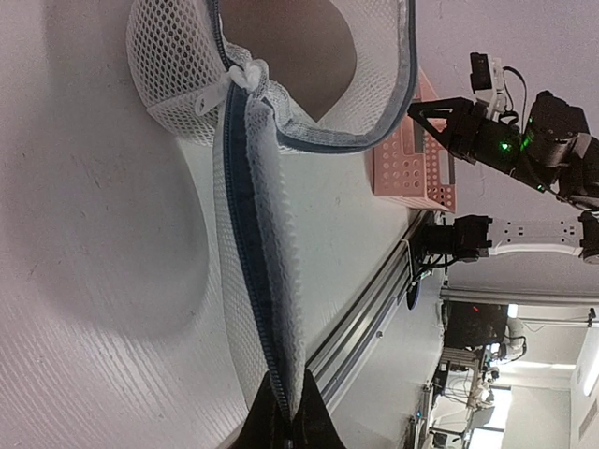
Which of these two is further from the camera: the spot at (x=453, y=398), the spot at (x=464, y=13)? spot at (x=453, y=398)
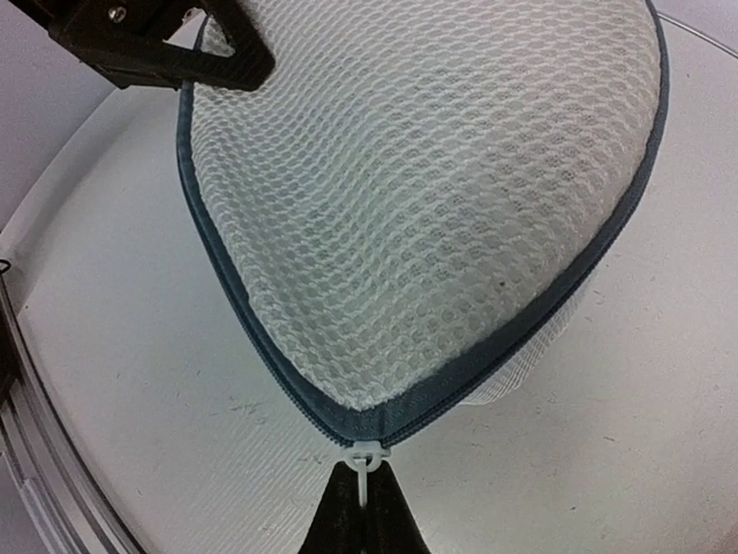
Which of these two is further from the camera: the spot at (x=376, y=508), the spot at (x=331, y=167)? spot at (x=331, y=167)
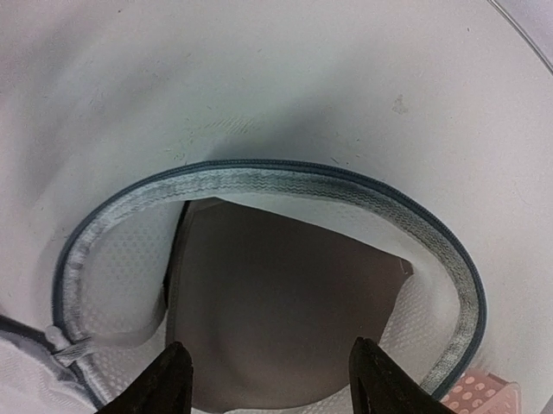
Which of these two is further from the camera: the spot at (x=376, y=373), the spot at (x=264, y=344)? spot at (x=264, y=344)
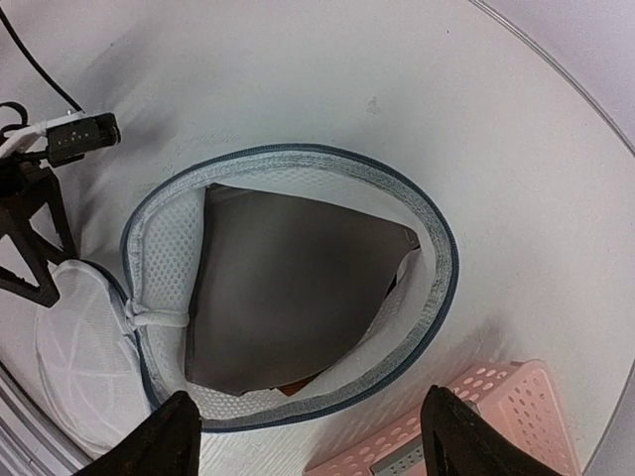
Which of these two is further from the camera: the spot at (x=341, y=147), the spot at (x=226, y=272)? spot at (x=341, y=147)
